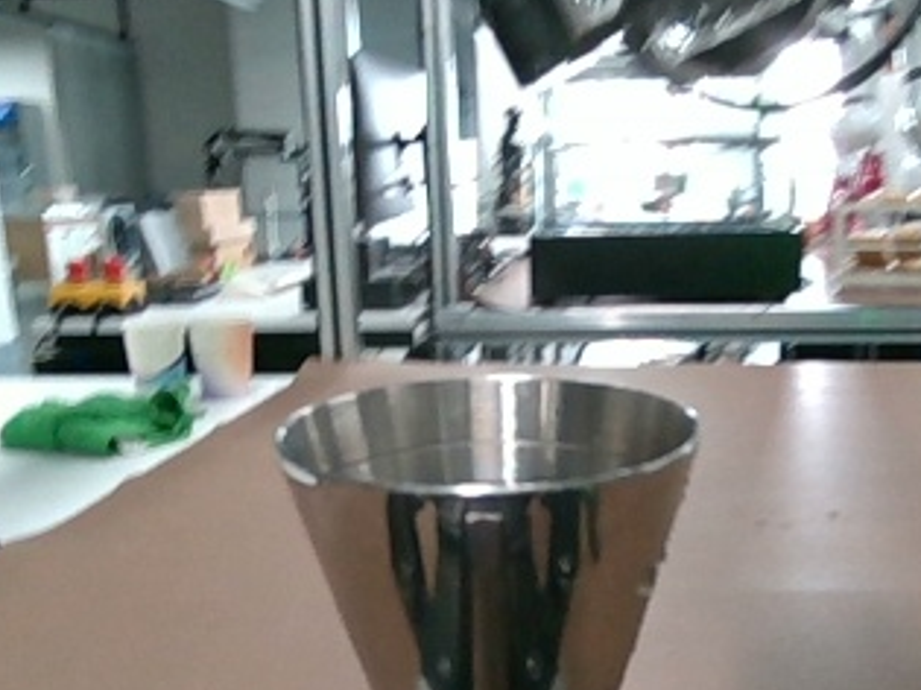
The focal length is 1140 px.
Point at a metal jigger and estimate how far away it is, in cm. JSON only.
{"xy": [486, 518], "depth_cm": 10.4}
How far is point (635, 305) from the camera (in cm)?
198.4
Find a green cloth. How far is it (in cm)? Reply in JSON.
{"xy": [103, 425], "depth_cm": 102.6}
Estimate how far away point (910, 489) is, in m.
0.820
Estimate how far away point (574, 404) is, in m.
0.142
